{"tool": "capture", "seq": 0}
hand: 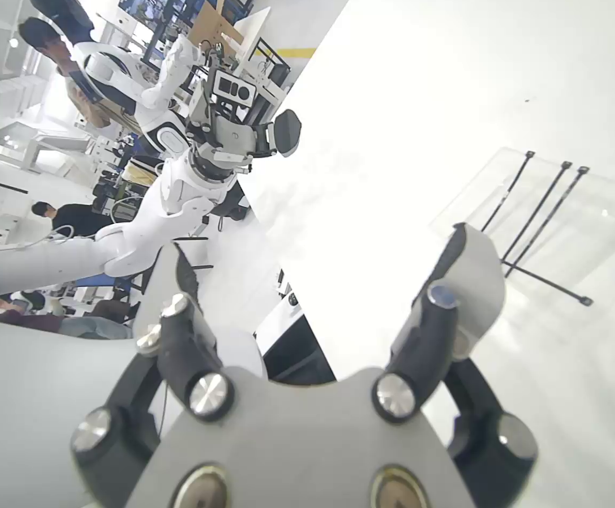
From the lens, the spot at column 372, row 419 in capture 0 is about 5.7 centimeters away.
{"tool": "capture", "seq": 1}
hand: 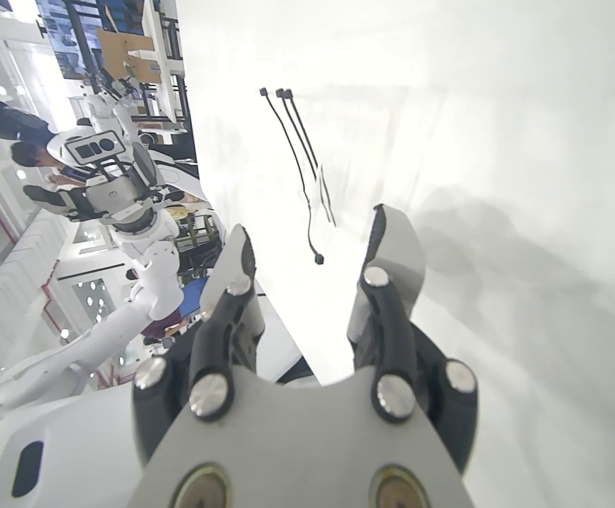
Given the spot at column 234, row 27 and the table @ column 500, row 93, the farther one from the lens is the spot at column 234, row 27.
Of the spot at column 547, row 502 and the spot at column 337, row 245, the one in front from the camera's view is the spot at column 547, row 502.
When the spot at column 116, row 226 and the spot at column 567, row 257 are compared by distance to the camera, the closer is the spot at column 567, row 257.
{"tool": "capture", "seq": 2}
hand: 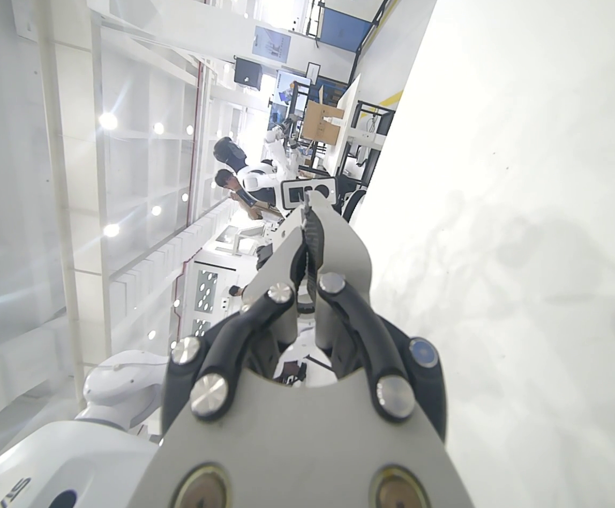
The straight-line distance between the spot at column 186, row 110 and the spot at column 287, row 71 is 216.0 centimeters.
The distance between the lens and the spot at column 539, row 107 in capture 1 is 6.9 centimeters.
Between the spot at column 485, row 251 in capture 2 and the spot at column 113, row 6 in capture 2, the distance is 404.6 centimeters.
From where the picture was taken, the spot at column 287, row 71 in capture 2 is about 375.3 centimeters away.
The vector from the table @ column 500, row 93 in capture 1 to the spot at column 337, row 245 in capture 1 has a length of 13.9 centimeters.
